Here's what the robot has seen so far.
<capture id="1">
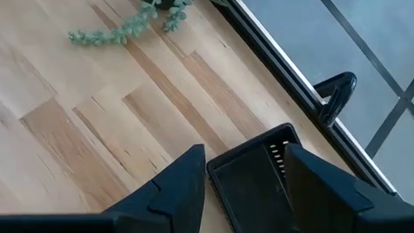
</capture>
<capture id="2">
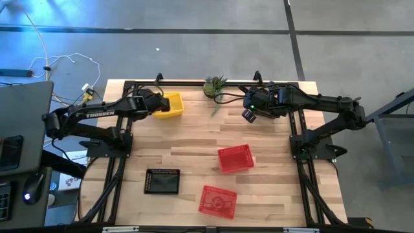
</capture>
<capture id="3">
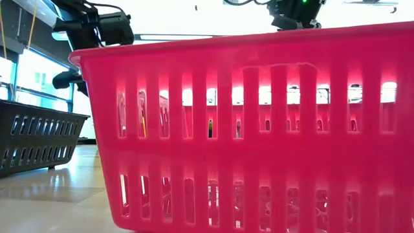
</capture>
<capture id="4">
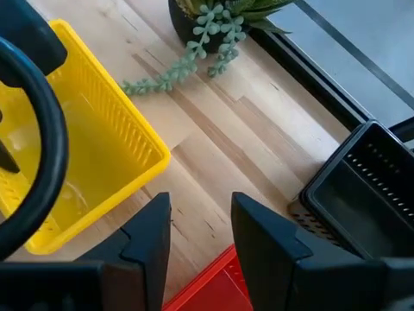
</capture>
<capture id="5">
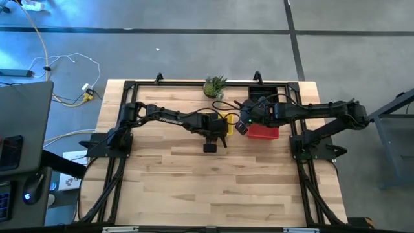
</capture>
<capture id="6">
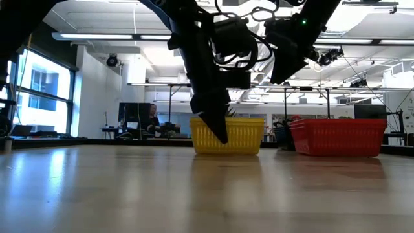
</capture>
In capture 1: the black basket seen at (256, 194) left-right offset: Right 33 mm.
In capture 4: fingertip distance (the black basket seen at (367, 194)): 273 mm.
